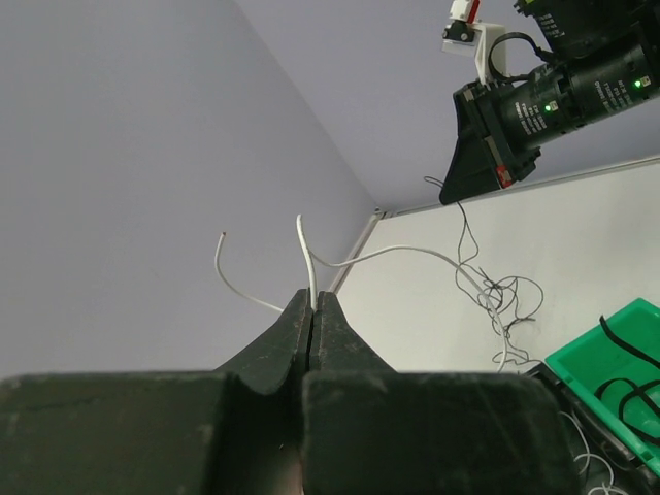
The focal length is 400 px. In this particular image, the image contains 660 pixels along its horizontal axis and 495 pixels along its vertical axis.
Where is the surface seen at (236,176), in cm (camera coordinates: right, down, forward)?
(-18.8, -14.9, 78.9)

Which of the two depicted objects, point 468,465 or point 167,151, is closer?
point 468,465

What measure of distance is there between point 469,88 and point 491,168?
0.242 ft

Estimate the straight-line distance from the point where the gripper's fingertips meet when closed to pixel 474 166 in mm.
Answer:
295

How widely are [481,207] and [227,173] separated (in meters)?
0.513

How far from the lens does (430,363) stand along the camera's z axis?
2.027 ft

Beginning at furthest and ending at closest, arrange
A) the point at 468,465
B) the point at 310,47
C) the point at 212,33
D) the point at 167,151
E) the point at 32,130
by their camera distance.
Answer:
the point at 310,47 → the point at 212,33 → the point at 167,151 → the point at 32,130 → the point at 468,465

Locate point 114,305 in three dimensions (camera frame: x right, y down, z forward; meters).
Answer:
(-0.333, 0.080, 0.612)

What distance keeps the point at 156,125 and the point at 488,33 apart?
54.9cm

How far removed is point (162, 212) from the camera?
67.7 centimetres

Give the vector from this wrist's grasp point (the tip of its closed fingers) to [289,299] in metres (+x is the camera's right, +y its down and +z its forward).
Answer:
(-0.087, 0.083, 0.715)

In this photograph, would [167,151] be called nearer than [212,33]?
Yes

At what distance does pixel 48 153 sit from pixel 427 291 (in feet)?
2.090

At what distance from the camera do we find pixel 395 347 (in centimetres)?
68.6

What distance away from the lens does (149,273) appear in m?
0.654

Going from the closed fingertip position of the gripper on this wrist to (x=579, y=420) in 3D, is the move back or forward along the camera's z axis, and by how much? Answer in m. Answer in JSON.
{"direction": "forward", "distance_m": 0.243}

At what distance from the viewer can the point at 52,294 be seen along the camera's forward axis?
552mm

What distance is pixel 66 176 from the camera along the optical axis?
0.578 m

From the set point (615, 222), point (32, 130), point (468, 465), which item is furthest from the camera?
point (615, 222)

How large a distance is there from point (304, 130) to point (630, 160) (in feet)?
2.114

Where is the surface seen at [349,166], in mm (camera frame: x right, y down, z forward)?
(42, -223, 1037)

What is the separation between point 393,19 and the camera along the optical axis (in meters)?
0.727

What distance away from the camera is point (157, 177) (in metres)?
0.676

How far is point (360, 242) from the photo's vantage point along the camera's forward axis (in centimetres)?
101.8

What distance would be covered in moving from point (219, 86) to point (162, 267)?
368 mm

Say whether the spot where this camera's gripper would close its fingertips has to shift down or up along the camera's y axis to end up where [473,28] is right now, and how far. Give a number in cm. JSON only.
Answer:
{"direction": "up", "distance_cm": 21.2}

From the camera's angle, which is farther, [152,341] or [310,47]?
[310,47]
